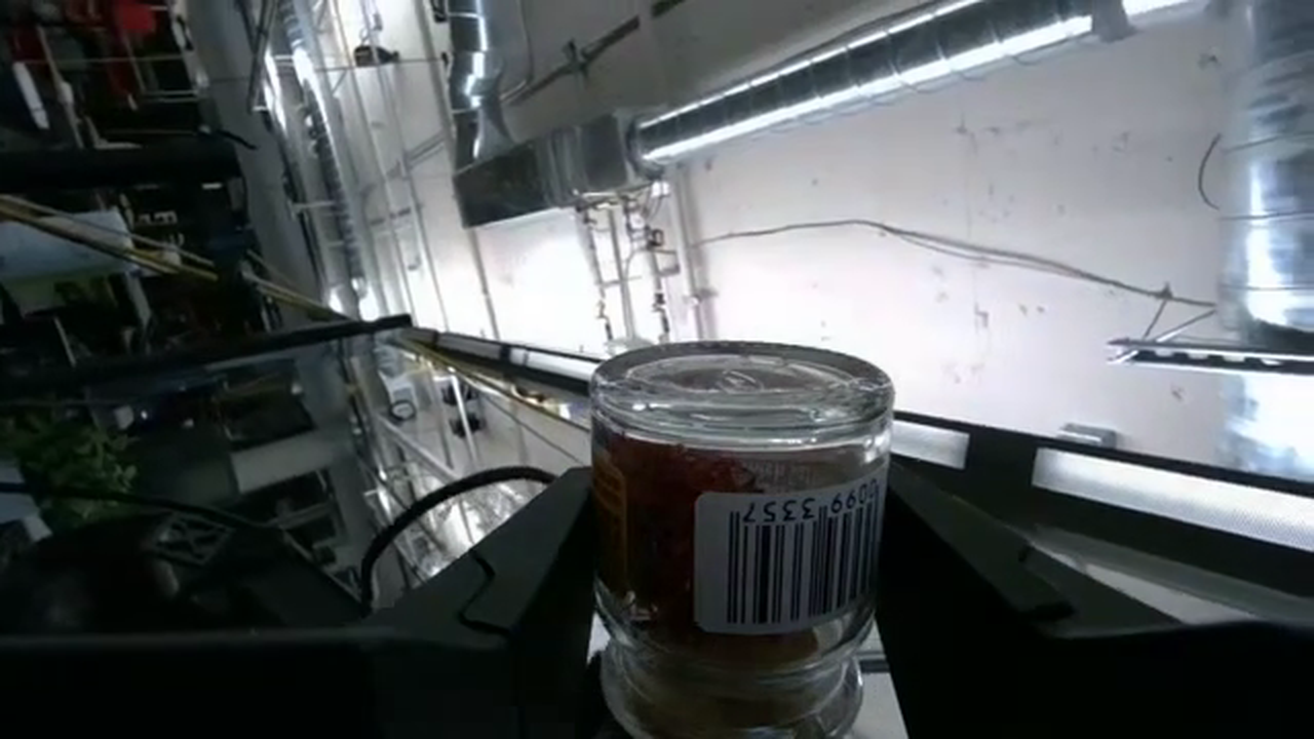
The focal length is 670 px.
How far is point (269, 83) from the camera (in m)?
3.861
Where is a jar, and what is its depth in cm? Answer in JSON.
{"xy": [742, 428], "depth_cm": 7.6}
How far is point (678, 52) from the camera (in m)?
2.200
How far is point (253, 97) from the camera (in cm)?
406.0
